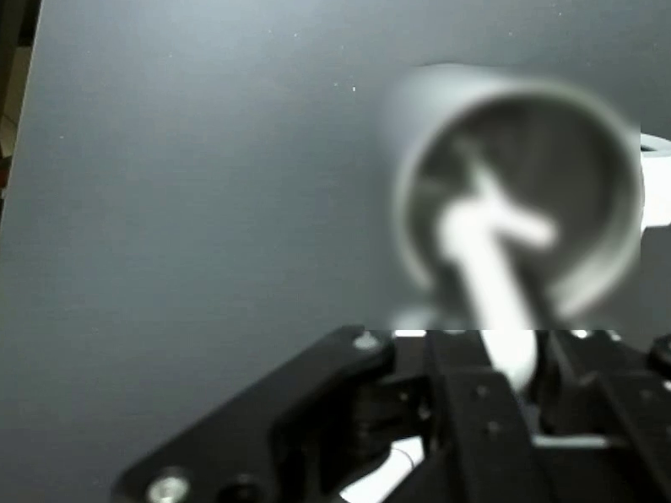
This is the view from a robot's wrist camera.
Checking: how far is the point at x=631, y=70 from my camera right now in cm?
41 cm

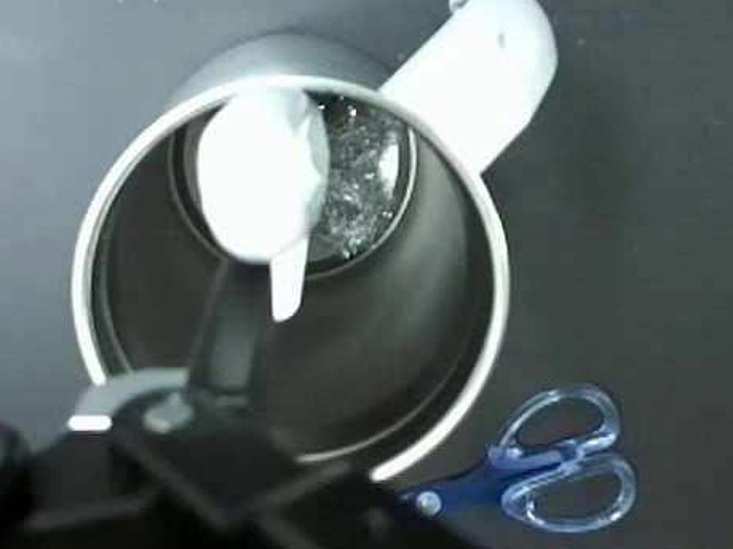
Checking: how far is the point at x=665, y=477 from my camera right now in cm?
51 cm

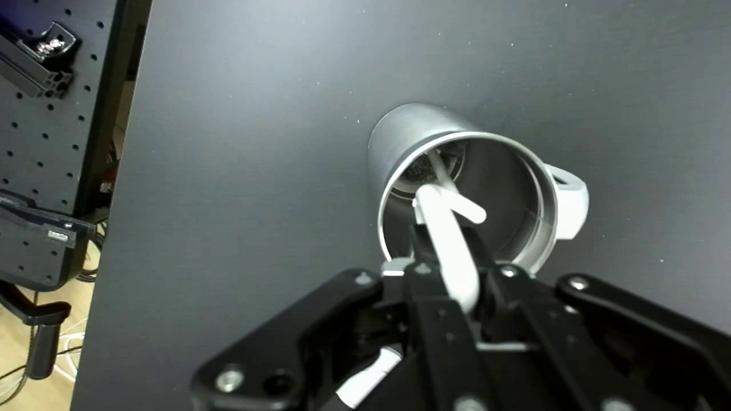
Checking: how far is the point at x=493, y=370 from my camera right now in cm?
9 cm

